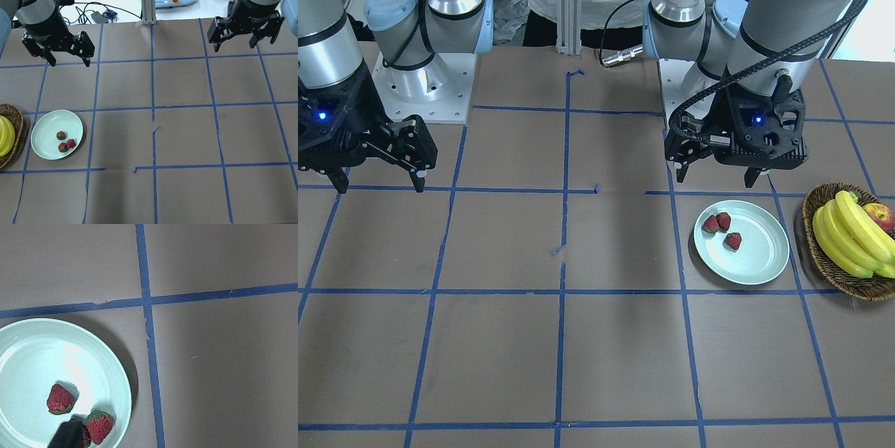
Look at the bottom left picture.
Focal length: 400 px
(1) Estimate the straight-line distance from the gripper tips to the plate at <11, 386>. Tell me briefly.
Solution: 15.4 inches from the fingertips.
